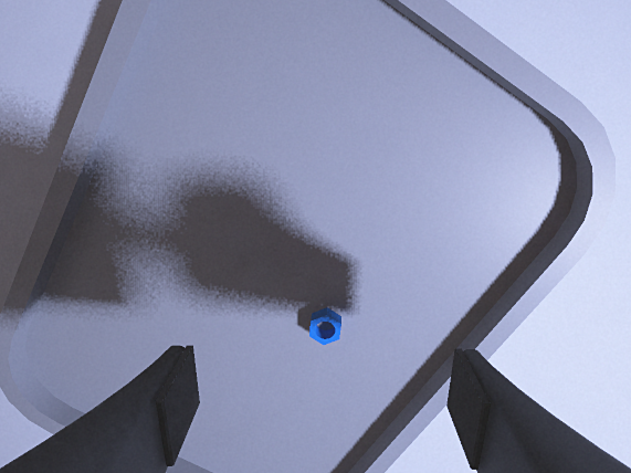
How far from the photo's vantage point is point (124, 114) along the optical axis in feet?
0.367

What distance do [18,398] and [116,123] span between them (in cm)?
10.0

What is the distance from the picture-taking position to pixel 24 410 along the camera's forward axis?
13.9 cm

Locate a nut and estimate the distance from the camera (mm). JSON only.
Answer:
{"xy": [325, 334], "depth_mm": 129}

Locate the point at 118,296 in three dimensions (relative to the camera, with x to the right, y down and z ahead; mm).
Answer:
(-63, 19, 131)

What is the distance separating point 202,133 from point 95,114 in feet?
0.087

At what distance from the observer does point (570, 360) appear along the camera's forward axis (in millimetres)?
133

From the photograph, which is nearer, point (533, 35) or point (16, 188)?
point (533, 35)

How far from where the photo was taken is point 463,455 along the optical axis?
14.9 cm

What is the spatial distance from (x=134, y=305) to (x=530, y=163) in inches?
5.06

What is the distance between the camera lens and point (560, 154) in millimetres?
109

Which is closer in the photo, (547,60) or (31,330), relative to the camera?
(547,60)

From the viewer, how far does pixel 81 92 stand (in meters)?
0.114

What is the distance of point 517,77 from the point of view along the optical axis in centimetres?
9.6

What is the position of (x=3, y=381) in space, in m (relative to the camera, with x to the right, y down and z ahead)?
(-0.103, 0.048, 0.135)

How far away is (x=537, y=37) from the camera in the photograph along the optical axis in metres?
0.102

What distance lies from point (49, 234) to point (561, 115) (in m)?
0.142

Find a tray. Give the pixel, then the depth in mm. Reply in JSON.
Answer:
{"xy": [292, 211], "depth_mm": 118}
